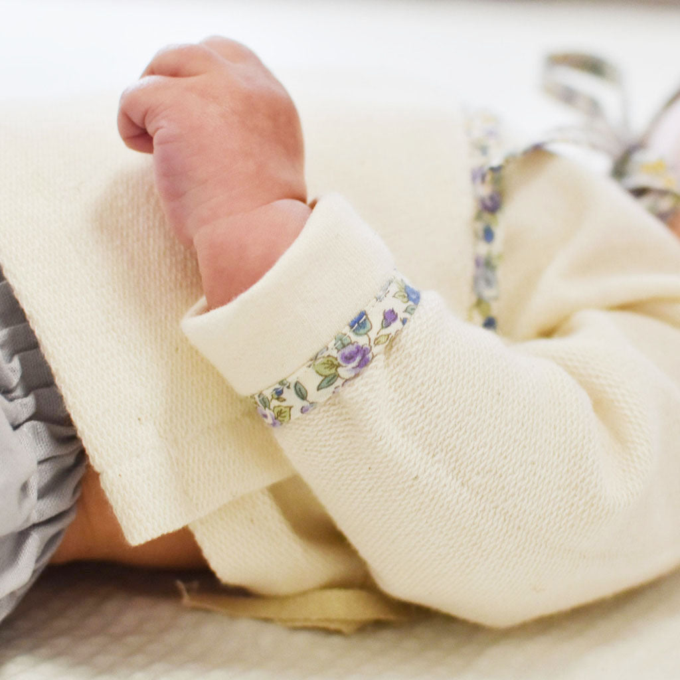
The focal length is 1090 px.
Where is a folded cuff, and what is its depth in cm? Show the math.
Location: (293, 301)
Edges: (216, 368), (373, 231)
Apparent size = sqrt((373 - 216)^2 + (368 - 231)^2) = 208 px
Actual size: about 6.2 cm
Depth = focal length * actual size / apparent size = 1090 * 6.2 / 208 = 32.5 cm
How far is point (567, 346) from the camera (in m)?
0.373
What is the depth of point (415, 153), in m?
0.422
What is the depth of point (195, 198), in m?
0.335
